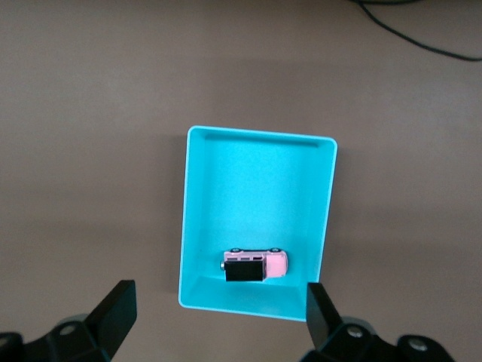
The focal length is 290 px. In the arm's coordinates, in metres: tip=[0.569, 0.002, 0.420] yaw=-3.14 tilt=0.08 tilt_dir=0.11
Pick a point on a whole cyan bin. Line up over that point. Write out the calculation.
Whole cyan bin: pixel (258, 186)
Going straight down, the gripper lands at: (252, 186)
Offset right in the image ≈ 0.012 m
Offset up in the image ≈ 0.000 m
Image right, in the arm's axes = (cos(yaw), sin(yaw)) = (cos(-3.14), sin(-3.14)) = (-1.000, -0.002)
Image up, in the arm's axes = (-sin(yaw), cos(yaw)) = (0.002, -1.000)
Move = offset right × image right + offset up × image up = 0.012 × (-1.000, -0.002) + 0.000 × (0.002, -1.000) = (-0.012, 0.000) m
New position = tip + move = (0.569, 0.002) + (-0.012, 0.000) = (0.557, 0.002) m
Length of the move = √((-0.012)² + 0.000²) = 0.012 m
Lined up to begin with (within 0.02 m)? 0.012 < 0.02, so yes
